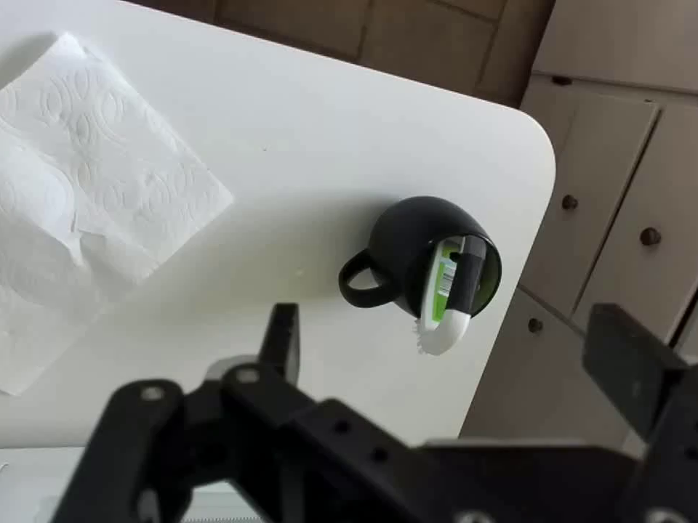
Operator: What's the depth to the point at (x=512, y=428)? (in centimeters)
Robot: 112.8 centimeters.
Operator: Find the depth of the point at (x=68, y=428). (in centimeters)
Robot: 51.1 centimeters.
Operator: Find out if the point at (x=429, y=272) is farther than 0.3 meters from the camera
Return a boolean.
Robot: True
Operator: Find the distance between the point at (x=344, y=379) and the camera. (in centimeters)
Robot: 58.8 centimeters.
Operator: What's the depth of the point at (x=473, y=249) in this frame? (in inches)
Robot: 16.3 inches.
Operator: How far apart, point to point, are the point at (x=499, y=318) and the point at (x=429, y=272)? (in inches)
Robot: 8.3 inches.
